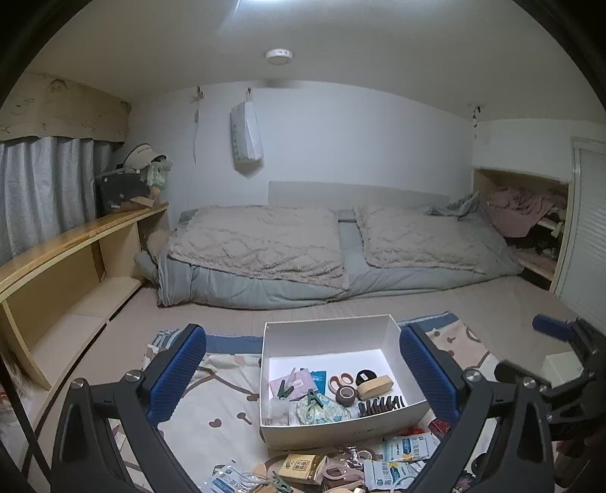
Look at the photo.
I'm trying to tell which is farther from the camera, the spot at pixel (x=200, y=409) or the spot at pixel (x=267, y=435).
the spot at pixel (x=200, y=409)
Could you estimate how far the spot at pixel (x=486, y=155) is from the camera?
105.3 centimetres
what is distance between the spot at pixel (x=438, y=184) and the spot at pixel (x=486, y=155)
45.4 centimetres
Camera-to-spot at pixel (x=305, y=79) range?
93.6 centimetres
